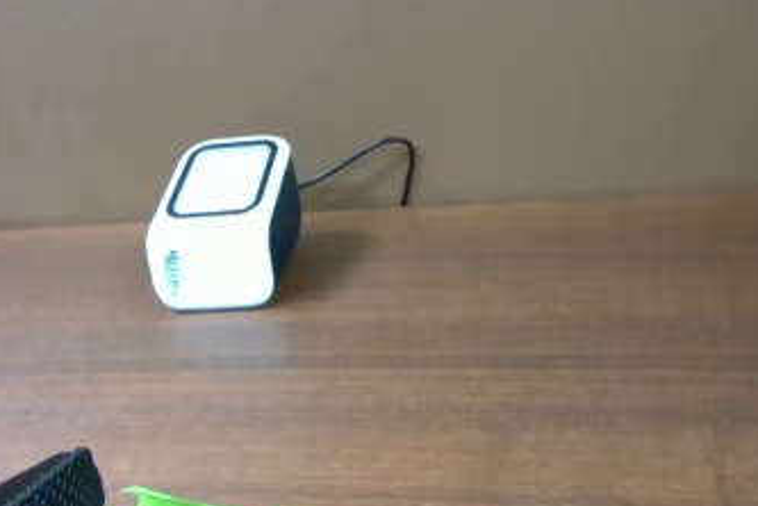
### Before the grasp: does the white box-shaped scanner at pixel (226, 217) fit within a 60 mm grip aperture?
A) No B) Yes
A) No

